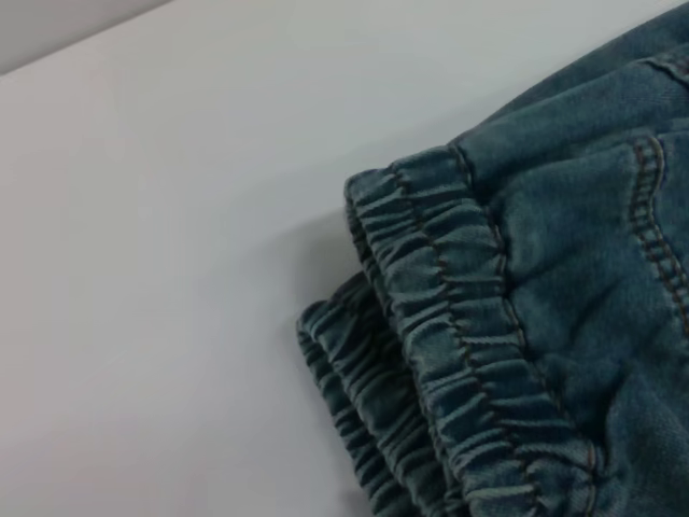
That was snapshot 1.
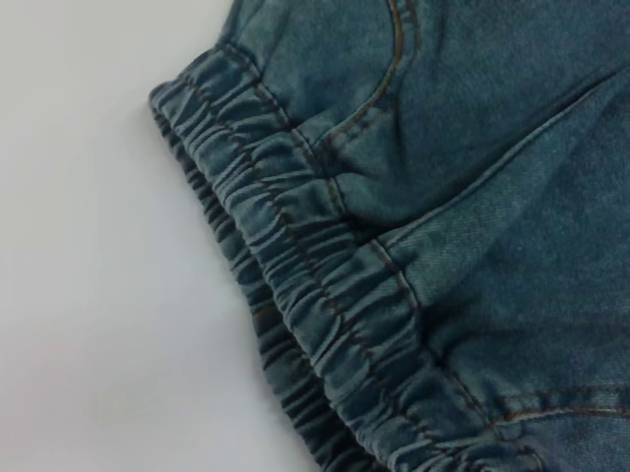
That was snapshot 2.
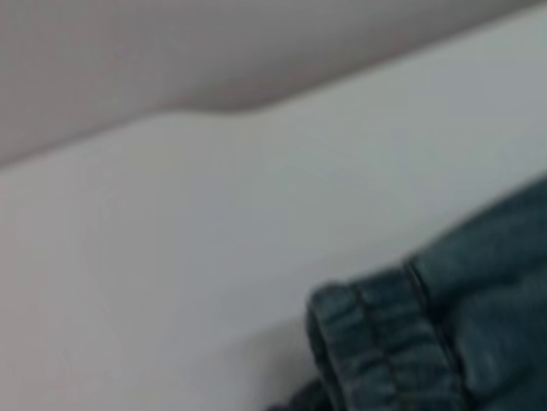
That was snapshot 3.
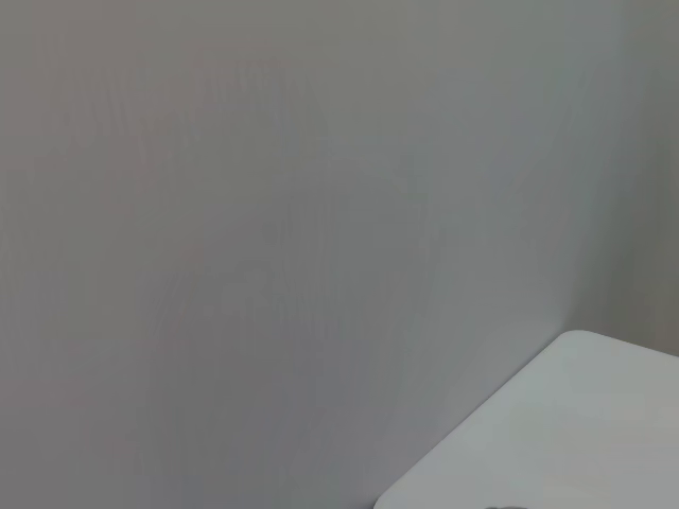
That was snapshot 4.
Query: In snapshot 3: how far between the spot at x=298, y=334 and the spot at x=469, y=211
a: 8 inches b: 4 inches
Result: b: 4 inches
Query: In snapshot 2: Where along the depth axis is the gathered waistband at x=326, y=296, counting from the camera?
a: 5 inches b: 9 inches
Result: b: 9 inches
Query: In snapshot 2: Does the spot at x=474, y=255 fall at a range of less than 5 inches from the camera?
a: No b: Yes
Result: a: No
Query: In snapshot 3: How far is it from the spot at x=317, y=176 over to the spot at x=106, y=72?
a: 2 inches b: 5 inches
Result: b: 5 inches
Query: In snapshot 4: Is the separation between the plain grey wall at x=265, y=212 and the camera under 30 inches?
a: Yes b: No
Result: a: Yes
